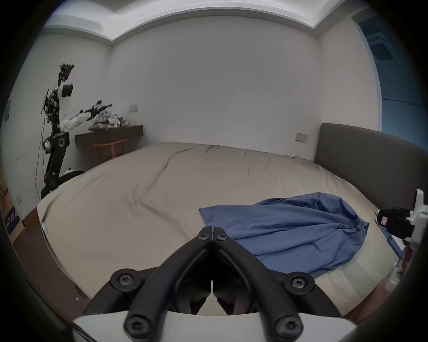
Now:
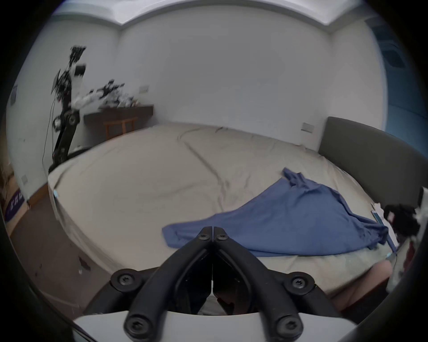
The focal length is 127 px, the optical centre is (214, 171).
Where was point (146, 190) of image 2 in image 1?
[127, 233]
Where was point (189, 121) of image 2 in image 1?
[179, 140]
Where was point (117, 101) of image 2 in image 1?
[106, 122]
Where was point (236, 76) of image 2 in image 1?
[225, 91]
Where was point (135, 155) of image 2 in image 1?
[119, 187]
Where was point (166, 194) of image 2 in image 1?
[146, 238]
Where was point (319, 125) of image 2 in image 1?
[313, 133]
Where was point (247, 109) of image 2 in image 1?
[238, 124]
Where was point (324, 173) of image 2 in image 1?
[322, 188]
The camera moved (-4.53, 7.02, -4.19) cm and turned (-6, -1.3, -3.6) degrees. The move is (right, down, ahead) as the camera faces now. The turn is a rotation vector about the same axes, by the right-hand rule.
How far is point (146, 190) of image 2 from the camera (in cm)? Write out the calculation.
Same point in image 1: (127, 233)
Lens distortion: too large to triangulate
Depth by eye ≈ 32.7 cm
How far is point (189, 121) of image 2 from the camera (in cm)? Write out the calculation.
Same point in image 1: (179, 140)
Lens distortion: small
With the camera's turn undone = (179, 140) rotated by (6, 1.3, 3.6) degrees = (183, 124)
Shift in x = 183 - 189 = -6 px, too small to triangulate
Depth by eye ≈ 148.0 cm
